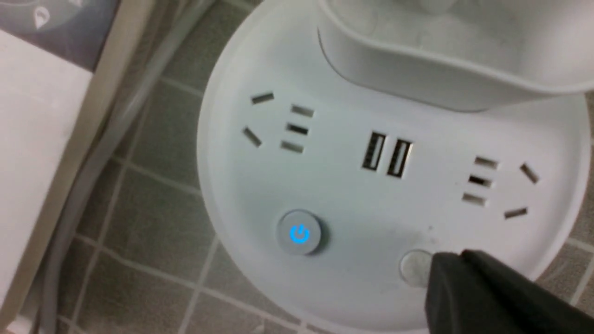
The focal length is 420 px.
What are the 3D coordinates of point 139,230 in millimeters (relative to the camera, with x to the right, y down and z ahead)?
(-70, 26, 187)

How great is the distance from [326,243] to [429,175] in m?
0.04

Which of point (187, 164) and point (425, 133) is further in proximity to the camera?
point (187, 164)

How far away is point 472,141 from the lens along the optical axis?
14.8 centimetres

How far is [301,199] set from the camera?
0.503ft

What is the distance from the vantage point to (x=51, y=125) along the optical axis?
154 millimetres

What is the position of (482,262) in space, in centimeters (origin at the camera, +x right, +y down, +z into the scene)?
(4.8, 2.4, 11.0)

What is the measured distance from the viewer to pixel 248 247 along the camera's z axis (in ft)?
0.52

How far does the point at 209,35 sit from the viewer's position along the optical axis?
0.582ft

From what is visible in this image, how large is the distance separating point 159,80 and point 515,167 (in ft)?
0.47

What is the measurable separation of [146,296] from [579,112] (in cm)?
18.8

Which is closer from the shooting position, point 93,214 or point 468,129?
point 468,129

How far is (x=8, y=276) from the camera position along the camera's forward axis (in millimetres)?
162

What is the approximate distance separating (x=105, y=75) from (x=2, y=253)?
0.08 metres

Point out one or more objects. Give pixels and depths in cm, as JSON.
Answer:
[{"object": "plain round button", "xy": [415, 266], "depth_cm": 15.2}, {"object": "blue-lit power button", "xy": [299, 233], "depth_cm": 15.3}]

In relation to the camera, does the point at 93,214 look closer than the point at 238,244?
No

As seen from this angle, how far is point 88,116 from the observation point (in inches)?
6.22

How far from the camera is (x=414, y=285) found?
0.15 metres
